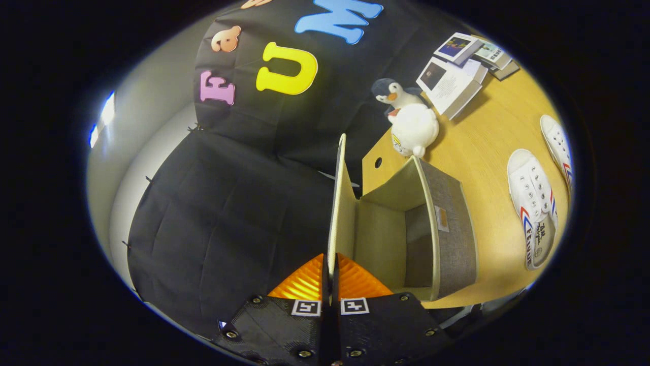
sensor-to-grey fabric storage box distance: 18 cm
